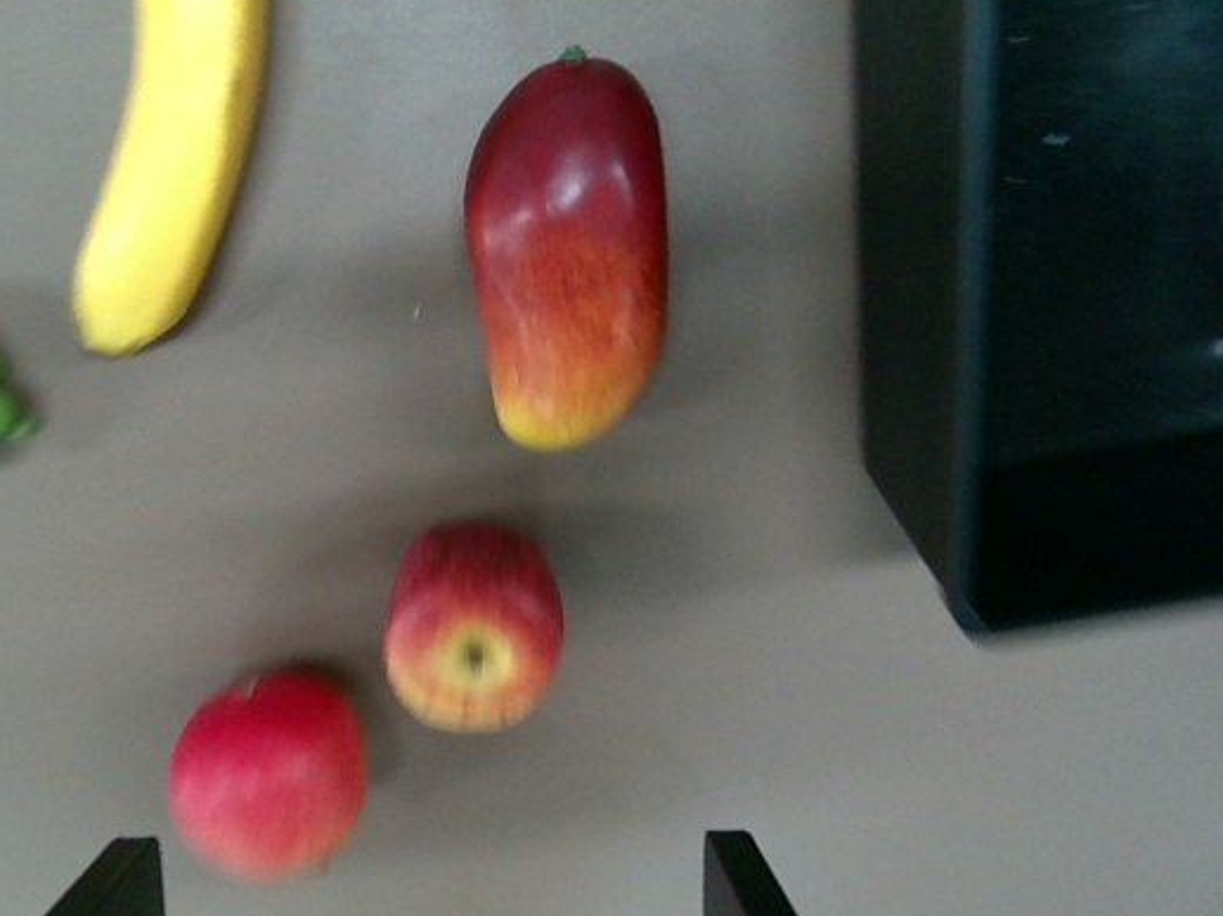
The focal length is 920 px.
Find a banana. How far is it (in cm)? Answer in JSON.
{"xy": [171, 183], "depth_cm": 27.6}
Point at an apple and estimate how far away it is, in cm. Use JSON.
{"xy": [476, 604], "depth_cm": 31.5}
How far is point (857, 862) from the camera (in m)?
0.445
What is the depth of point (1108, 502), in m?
0.315
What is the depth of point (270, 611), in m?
0.381
